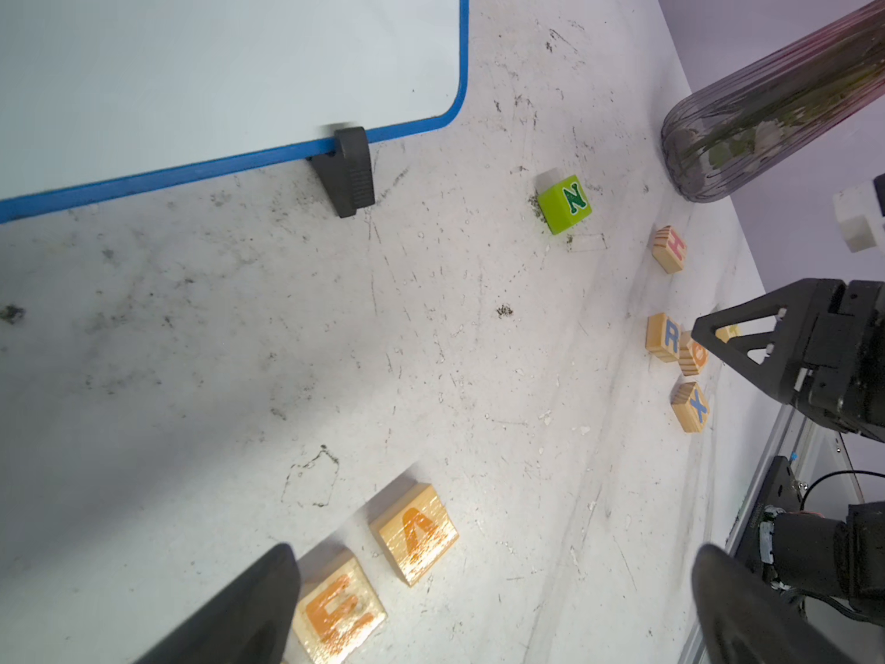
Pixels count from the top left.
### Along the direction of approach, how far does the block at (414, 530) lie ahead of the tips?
The remaining forward travel before the fingers are even with the block at (414, 530) is 62 mm.

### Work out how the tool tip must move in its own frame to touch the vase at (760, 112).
The gripper-frame move from the fingertips to the vase is 233 mm right, 103 mm up and 339 mm forward.

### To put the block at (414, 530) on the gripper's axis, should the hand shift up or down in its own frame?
In the tool frame, pointing straight at the block at (414, 530) requires the gripper to move down.

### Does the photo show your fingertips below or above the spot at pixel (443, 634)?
The fingertips appear above the spot at pixel (443, 634) in the photo.

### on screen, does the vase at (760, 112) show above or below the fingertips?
The vase at (760, 112) appears above the fingertips in the picture.

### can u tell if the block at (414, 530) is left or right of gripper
To reach the block at (414, 530), the hand has to go left.

